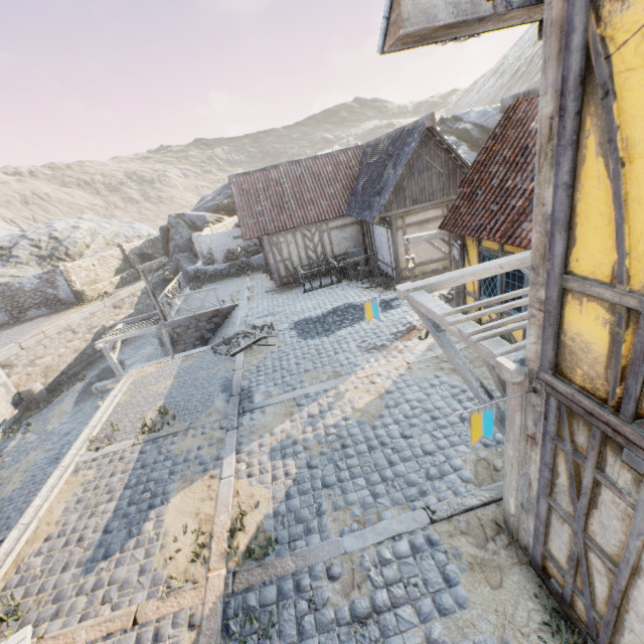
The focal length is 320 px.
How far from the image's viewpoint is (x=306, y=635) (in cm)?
406

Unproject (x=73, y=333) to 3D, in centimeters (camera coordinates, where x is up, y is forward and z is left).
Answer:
(-78, 2175, 1675)

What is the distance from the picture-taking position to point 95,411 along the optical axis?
1664cm

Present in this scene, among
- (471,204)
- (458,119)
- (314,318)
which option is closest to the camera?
(471,204)

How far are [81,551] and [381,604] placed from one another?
5391 mm

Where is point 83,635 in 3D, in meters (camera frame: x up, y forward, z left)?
(-4.47, 4.59, 3.41)

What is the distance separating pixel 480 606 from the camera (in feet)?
13.0

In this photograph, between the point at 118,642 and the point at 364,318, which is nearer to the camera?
the point at 118,642

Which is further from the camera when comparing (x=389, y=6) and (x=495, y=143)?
(x=495, y=143)

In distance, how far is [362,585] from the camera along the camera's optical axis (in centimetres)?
441

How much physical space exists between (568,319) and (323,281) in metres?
14.4

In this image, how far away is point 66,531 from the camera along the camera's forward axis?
626 cm

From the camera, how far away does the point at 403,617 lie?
13.2 feet

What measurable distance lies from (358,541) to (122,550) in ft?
13.7

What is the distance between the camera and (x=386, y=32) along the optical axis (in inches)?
91.3

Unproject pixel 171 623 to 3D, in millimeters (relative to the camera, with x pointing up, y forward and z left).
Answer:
(-4208, 4496, 2101)

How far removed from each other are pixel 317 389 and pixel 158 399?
516cm

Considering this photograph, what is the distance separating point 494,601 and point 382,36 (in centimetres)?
600

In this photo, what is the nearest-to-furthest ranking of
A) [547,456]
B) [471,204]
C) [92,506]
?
[547,456]
[92,506]
[471,204]

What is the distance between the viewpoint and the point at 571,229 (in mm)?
2338

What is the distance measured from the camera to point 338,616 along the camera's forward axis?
4.16m

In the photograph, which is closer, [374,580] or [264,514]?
[374,580]

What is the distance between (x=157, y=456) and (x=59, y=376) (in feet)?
60.4
